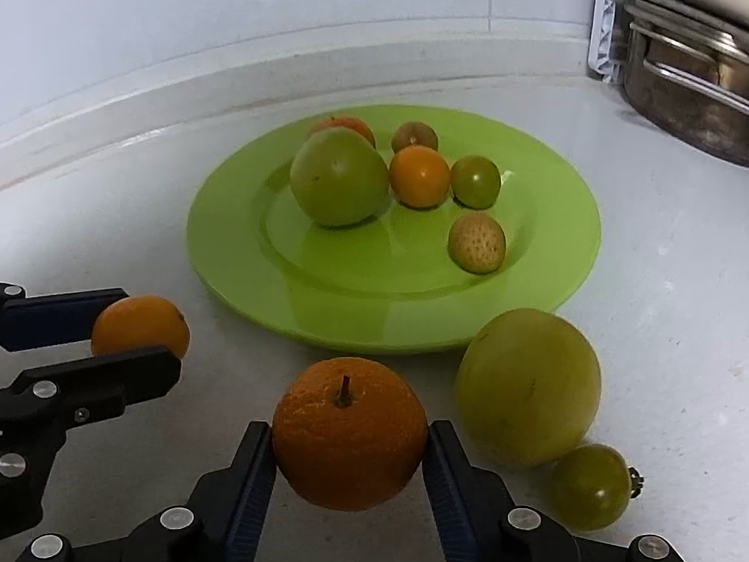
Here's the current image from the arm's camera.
### If only the right half of the picture were kept, would the big green fruit at x=527, y=385 be cropped out?
no

### To push the big green fruit at x=527, y=385 off the farther of the photo's left and right edges, which side of it do I poke, right or left?
right

